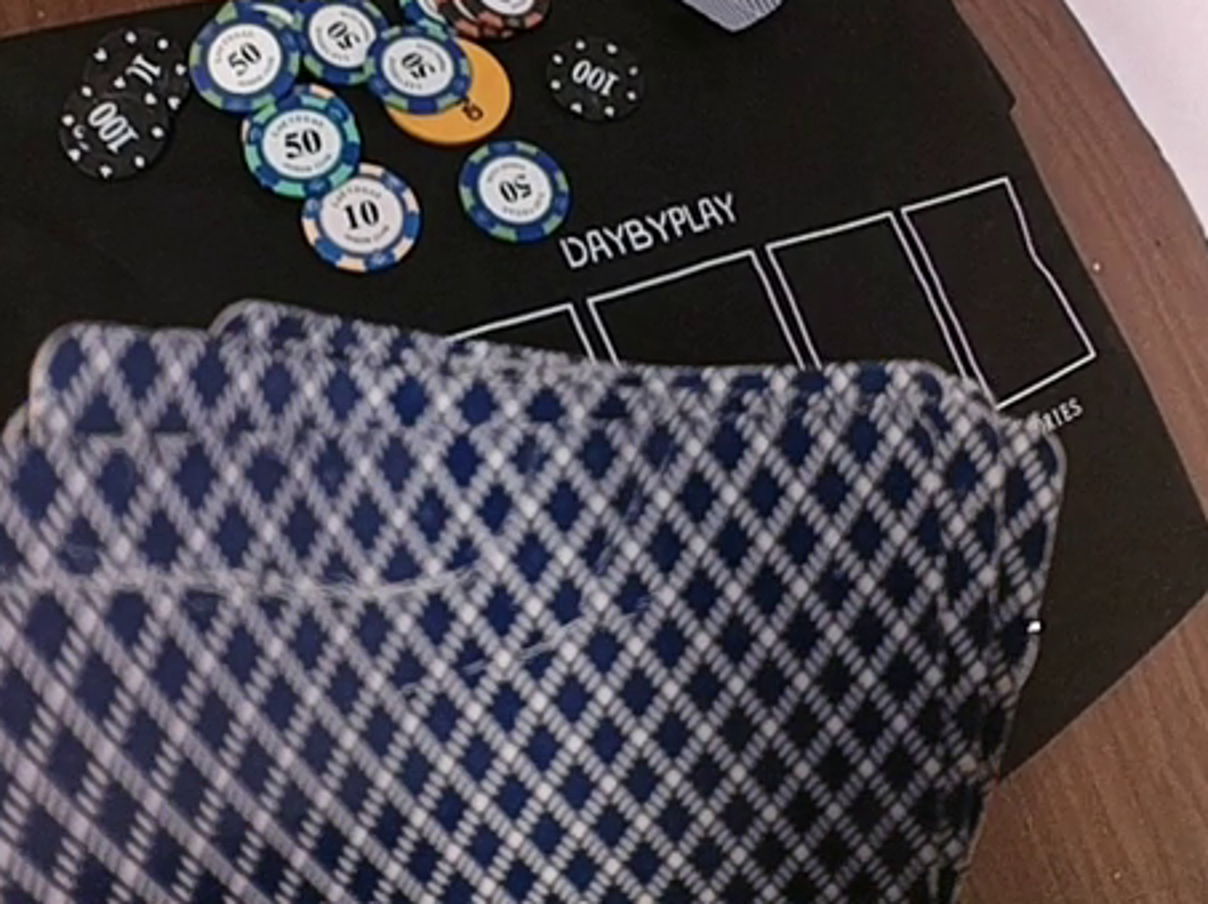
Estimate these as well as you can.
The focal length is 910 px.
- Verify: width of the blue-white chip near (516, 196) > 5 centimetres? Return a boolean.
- False
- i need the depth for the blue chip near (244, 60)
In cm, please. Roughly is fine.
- 29 centimetres.
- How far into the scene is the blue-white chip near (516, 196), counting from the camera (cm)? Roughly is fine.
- 32 centimetres.
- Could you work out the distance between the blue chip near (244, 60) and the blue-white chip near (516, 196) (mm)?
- 109 millimetres.
